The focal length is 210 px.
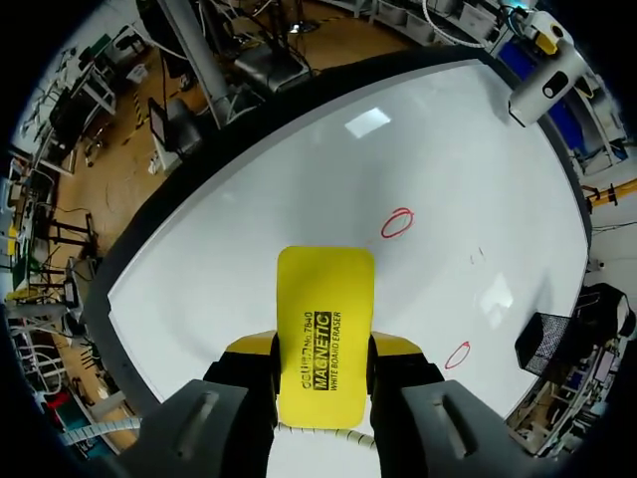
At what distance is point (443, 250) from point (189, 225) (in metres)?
0.26

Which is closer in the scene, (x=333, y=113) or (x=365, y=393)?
(x=365, y=393)

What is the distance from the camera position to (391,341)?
0.282ft

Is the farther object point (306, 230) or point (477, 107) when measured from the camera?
point (477, 107)

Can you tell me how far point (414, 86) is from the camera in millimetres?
213

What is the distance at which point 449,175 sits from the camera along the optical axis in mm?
198

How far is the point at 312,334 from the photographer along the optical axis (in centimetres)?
8.9

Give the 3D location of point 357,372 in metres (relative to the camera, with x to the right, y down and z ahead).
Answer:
(0.016, 0.061, 0.084)

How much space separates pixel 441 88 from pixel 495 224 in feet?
0.71

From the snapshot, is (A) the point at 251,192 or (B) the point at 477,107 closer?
(A) the point at 251,192

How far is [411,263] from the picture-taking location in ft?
0.62

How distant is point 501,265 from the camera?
189 millimetres

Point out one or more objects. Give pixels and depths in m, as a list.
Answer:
- whiteboard (299, 178): 0.194 m

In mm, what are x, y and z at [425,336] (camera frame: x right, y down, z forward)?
(103, 94, 180)

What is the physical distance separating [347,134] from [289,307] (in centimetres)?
18.5

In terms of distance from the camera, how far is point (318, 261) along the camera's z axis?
3.83 inches

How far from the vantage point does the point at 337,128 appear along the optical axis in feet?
0.66

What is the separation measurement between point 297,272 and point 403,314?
13.5cm
